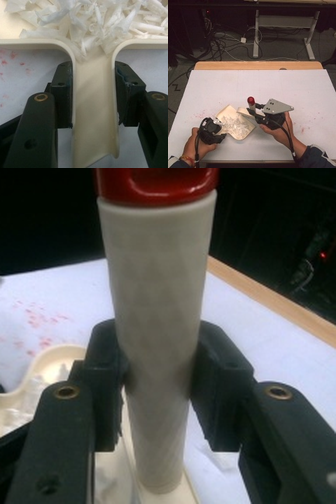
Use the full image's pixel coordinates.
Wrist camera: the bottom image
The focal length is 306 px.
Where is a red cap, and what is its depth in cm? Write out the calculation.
Location: (156, 182)
Edges: (98, 188), (215, 188)
Size in the image = 215 - 98 = 117 px
Actual size: about 2.3 cm
Distance from the camera = focal length * actual size / size in the image = 306 * 2.3 / 117 = 6.0 cm
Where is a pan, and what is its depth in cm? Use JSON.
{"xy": [49, 369], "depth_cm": 29.1}
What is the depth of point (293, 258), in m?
1.639
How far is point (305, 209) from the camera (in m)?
1.249
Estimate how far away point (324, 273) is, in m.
1.718
